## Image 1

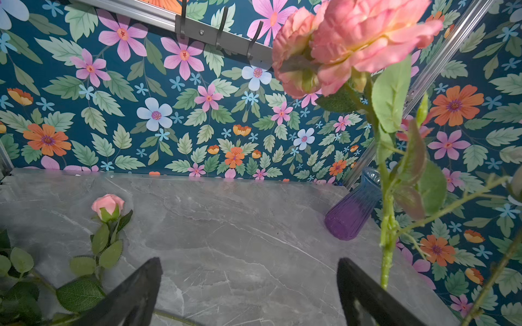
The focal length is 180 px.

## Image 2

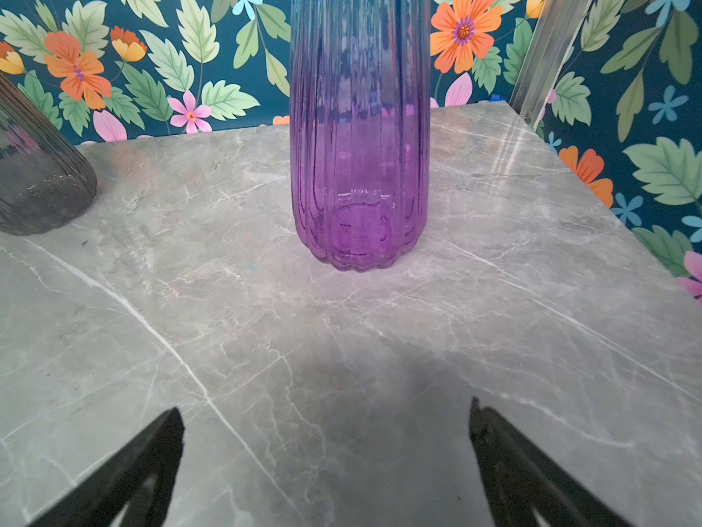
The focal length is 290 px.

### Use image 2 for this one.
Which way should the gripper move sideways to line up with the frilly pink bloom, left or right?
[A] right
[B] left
B

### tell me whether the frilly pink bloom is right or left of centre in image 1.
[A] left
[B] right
B

